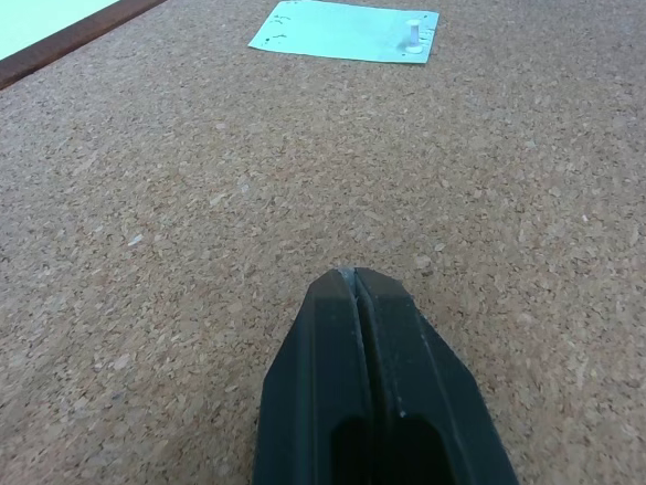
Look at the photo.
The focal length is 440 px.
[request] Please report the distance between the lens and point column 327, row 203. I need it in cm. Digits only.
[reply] 12.4
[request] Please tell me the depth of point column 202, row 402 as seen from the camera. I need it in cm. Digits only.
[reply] 8.9
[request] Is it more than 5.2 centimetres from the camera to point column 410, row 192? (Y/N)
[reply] Y
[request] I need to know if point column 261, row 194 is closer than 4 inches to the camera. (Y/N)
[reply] N
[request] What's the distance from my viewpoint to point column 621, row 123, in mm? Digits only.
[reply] 144
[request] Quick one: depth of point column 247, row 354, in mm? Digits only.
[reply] 96
